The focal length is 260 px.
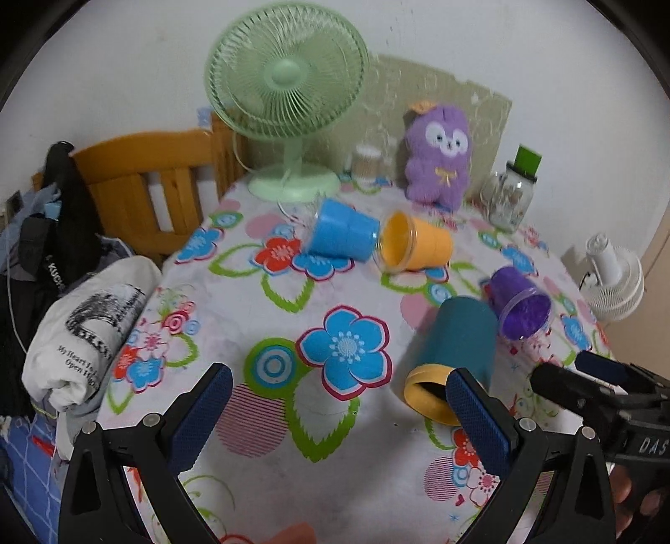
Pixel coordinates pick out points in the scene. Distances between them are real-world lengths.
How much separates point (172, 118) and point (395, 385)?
677 mm

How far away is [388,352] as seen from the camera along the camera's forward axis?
0.754 ft

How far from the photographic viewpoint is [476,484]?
14.3 cm

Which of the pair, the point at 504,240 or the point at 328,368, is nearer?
the point at 328,368

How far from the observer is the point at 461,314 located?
0.205 meters

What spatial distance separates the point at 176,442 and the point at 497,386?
26.4cm

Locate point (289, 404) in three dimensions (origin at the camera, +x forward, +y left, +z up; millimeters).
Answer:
(187, 38, -88)

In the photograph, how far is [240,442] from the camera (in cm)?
15.8

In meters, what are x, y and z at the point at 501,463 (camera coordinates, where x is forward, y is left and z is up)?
(0.056, -0.052, -0.055)

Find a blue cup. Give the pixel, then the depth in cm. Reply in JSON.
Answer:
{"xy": [341, 230], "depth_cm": 27.6}

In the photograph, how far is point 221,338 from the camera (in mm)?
218

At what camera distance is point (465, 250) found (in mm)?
372

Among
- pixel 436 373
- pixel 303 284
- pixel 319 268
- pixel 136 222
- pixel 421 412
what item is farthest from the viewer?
pixel 136 222

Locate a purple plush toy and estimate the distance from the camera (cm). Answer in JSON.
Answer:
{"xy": [439, 154], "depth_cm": 40.4}

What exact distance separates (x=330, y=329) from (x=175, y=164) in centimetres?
54.5

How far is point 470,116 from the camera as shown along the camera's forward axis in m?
0.410

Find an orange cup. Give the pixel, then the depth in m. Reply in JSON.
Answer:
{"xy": [419, 241], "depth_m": 0.265}

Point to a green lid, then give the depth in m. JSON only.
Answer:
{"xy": [527, 161], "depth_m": 0.346}

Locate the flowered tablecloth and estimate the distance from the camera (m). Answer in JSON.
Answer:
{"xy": [293, 422], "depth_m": 0.176}

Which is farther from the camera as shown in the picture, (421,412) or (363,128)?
(363,128)

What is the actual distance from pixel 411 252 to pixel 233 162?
43.3 centimetres

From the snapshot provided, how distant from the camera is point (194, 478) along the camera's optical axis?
129mm

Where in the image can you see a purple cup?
(521,303)
